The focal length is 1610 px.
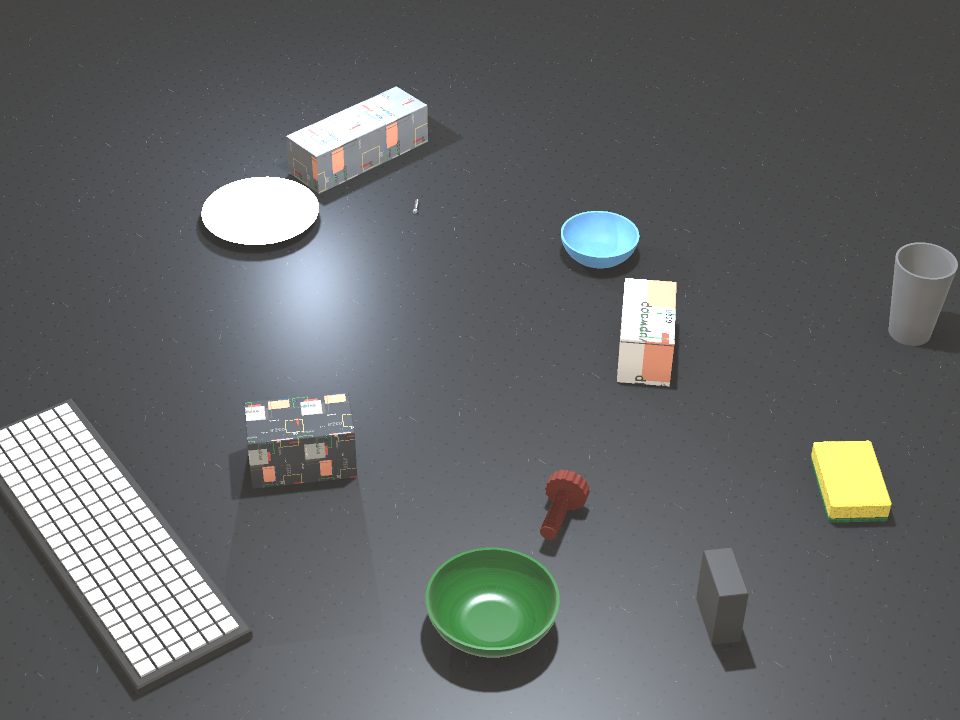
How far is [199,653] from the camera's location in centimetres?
163.2

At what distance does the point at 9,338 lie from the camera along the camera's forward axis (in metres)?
2.025

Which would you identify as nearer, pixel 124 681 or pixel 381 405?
pixel 124 681

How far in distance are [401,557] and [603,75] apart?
105.0cm

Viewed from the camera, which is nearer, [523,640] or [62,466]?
[523,640]

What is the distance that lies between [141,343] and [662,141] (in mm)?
837

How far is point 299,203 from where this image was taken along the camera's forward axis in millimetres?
2235

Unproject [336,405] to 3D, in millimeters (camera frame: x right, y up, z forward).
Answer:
(-163, -52, 1832)

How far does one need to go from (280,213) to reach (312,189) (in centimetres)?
7.4

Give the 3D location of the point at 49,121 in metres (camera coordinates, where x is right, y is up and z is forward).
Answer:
(-0.642, 0.356, 2.405)

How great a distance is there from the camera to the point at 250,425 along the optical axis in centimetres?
180.5

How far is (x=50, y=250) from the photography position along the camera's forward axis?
7.100 ft

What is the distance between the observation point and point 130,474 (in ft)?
6.051

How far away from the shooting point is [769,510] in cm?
181.1

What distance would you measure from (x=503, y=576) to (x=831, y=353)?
56.8 centimetres

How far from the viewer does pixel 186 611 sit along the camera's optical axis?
1.670 metres

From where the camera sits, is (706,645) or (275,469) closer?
(706,645)
